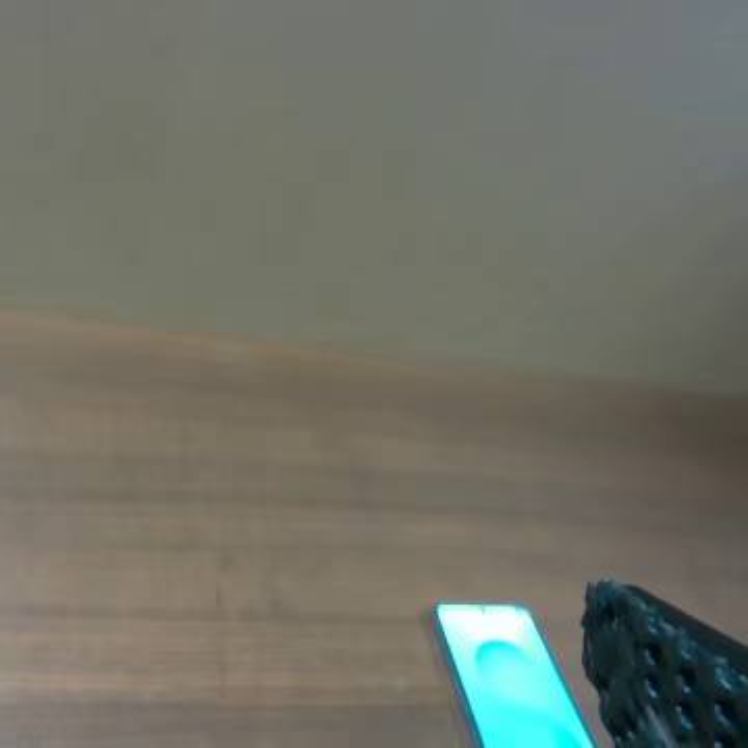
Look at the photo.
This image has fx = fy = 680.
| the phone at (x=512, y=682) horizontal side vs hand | right |
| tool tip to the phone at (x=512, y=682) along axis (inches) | 8.2 |
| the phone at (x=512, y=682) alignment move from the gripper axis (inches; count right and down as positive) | 5.4, 10.6 |
